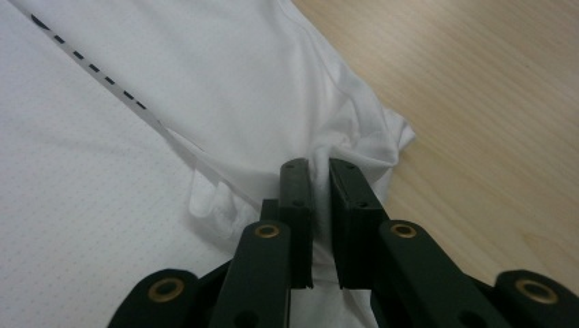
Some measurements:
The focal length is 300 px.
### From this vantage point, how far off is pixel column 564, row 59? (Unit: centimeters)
20.8 cm

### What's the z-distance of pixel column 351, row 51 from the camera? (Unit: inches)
6.2 in

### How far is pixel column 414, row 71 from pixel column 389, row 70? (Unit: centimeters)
1.6 cm

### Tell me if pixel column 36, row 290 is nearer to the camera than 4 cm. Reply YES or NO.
NO

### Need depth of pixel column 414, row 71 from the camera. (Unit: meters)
0.165 m

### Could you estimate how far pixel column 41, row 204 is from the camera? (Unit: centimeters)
9.9 cm

